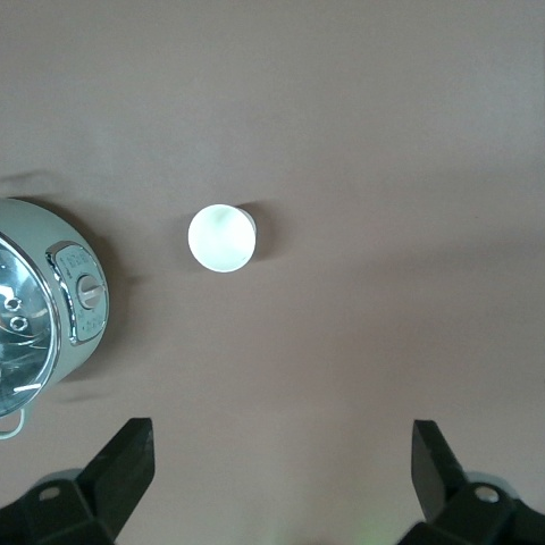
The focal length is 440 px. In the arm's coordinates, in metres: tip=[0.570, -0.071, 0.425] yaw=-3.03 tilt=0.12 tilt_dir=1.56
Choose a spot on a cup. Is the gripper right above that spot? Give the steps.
Cup: pixel (221, 232)
Spot straight below the gripper: (306, 257)
Error right in the image ≈ -0.096 m
Error up in the image ≈ 0.044 m
Image right, in the arm's axes = (cos(yaw), sin(yaw)) = (cos(-3.03), sin(-3.03)) = (-0.994, -0.111)
Image up, in the arm's axes = (-sin(yaw), cos(yaw)) = (0.111, -0.994)
Move = error right × image right + error up × image up = -0.096 × (-0.994, -0.111) + 0.044 × (0.111, -0.994) = (0.100, -0.033) m
New position = tip + move = (0.570, -0.071) + (0.100, -0.033) = (0.670, -0.104) m
Length of the move = √(0.100² + (-0.033)²) = 0.105 m
Lined up (within 0.02 m)? 0.105 ≥ 0.02, so no
